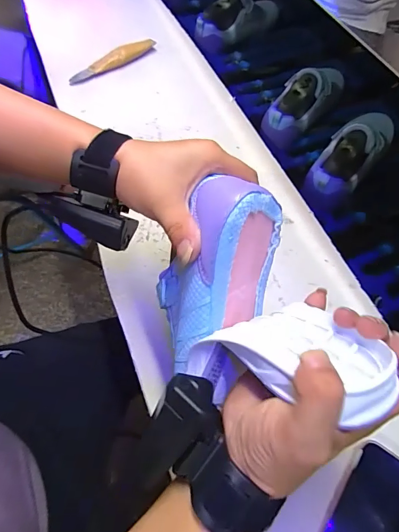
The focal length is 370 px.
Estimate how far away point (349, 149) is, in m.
0.53
